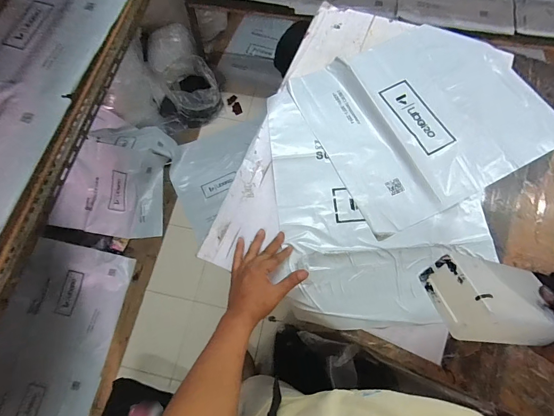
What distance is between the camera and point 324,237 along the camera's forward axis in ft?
2.042

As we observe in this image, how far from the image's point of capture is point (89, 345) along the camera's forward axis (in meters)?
1.304

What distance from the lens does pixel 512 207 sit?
2.180 feet

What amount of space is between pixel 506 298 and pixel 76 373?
1.478 meters

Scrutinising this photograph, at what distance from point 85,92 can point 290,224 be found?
27.80 inches

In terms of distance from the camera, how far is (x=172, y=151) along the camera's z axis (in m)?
1.593

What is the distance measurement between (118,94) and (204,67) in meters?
0.423

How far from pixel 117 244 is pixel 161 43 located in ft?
3.211

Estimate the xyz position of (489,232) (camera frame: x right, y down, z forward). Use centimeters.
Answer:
(40.7, 4.7, 64.0)

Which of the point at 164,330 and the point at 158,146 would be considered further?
the point at 158,146

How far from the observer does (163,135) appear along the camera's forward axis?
1.589 metres

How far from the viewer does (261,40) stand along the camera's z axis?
1.800m

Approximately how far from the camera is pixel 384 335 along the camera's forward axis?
0.572m

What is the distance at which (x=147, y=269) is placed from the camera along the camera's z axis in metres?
1.454

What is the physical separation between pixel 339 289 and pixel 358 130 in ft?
1.103

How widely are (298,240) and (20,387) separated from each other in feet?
4.509

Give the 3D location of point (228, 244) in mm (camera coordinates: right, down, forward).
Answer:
(-94, 71, 627)

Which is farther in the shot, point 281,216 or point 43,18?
point 43,18

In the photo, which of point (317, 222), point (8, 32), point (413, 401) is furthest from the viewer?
point (8, 32)

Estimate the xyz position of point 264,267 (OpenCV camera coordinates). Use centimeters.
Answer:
(-2.2, 10.2, 56.0)

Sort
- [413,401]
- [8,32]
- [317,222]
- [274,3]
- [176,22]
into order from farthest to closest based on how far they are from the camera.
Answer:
[176,22] → [274,3] → [8,32] → [317,222] → [413,401]

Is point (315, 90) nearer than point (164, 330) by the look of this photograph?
Yes

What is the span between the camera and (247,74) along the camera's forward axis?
6.007 ft
